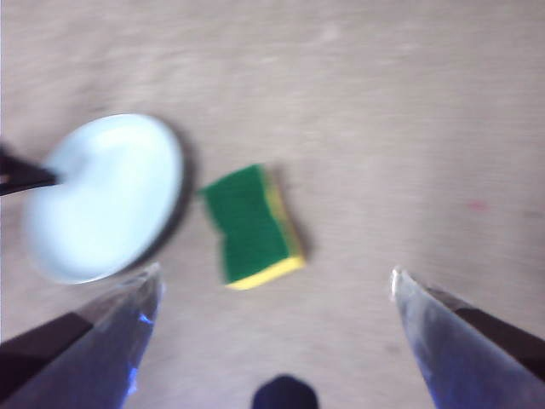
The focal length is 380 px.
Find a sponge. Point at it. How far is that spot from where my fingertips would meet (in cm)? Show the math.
Where the fingertips would meet: at (278, 277), depth ≈ 13.4 cm
Sponge: at (261, 251), depth ≈ 32.3 cm
Ahead = object depth - fingertip depth = 32.3 - 13.4 = 18.9 cm
Right of the fingertips ≈ -1.5 cm
Down from the fingertips ≈ 1.5 cm
Straight-line distance = √(ahead² + right² + down²) = √(18.9² + (-1.5)² + 1.5²) = 19.0 cm
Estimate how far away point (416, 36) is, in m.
0.39
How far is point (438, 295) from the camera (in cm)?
10.9
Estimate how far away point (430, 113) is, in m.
0.35
